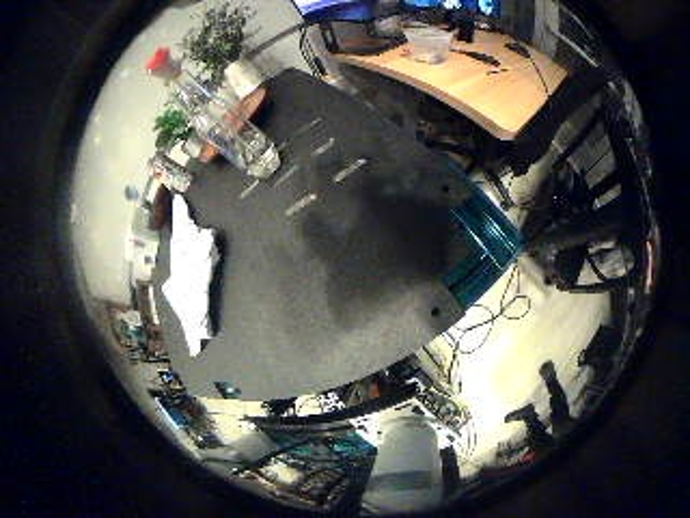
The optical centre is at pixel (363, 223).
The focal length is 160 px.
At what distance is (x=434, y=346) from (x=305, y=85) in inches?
51.51

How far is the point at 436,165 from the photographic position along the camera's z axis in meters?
0.179

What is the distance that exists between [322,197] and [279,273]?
0.365 feet

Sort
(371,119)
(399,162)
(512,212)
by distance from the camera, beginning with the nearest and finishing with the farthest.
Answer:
(399,162) < (371,119) < (512,212)

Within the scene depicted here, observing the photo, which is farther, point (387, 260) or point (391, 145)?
point (391, 145)

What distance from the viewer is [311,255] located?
0.178 metres

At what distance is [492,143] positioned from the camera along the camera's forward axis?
50.6cm

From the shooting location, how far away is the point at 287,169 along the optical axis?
23.0 centimetres

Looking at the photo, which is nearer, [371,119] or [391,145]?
[391,145]

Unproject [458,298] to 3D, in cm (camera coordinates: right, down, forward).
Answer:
(9.4, 8.3, 14.1)

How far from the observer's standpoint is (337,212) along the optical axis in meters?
0.187

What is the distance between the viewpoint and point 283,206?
0.209m

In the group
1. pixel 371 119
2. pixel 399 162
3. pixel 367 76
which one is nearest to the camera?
pixel 399 162

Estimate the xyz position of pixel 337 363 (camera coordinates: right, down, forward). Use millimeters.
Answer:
(-32, 157, 135)

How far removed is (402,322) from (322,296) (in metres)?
0.088

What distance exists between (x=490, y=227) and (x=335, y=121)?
0.273 metres

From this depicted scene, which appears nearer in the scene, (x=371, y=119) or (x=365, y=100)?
(x=371, y=119)

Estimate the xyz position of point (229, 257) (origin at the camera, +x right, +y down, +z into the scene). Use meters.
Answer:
(-0.228, 0.065, 0.210)

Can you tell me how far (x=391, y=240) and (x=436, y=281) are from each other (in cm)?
6.1

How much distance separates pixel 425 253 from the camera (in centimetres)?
15.2

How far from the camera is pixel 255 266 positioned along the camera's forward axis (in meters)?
0.192

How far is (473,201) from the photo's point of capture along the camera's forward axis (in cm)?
16.8

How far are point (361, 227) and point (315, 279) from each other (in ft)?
0.255
